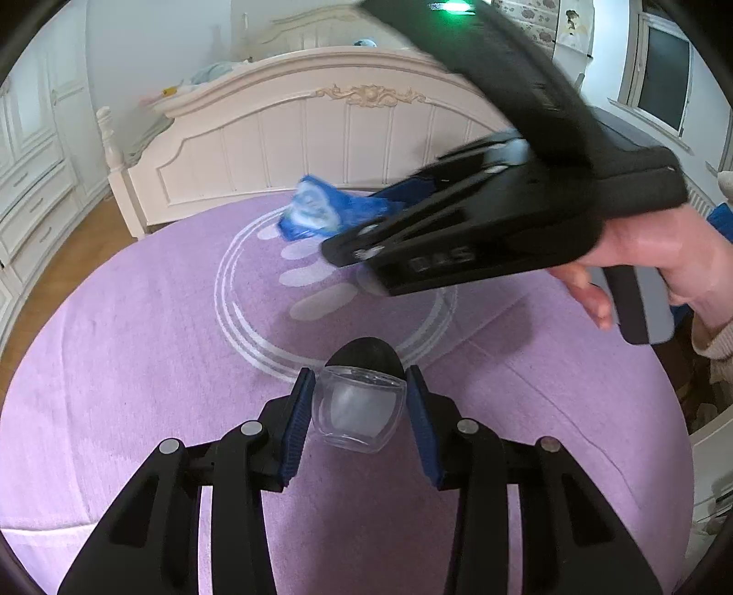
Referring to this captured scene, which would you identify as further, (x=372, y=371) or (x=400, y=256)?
(x=372, y=371)

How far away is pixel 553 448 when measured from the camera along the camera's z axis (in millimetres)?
60

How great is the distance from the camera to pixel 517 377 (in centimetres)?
13.0

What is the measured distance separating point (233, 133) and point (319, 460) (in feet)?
3.010

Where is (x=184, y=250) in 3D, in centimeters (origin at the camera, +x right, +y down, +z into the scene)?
(-12.8, -4.1, 17.5)

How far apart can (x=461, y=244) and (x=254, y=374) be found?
107 mm

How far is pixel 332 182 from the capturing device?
0.890m

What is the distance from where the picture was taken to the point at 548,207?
0.192 feet

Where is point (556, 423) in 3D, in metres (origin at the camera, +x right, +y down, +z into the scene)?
(0.102, 0.061, 0.112)

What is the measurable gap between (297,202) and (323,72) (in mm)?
727

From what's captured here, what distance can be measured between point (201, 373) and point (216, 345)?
1.7cm

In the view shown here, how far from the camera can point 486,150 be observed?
0.113 meters

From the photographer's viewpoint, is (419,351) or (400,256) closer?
(400,256)

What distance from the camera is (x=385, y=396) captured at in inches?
4.62

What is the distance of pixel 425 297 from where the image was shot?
162 mm

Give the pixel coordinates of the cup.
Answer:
(360,408)

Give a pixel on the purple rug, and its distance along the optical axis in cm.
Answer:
[138,366], 11.9 cm

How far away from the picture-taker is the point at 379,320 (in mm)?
151

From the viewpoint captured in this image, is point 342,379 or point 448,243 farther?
point 342,379
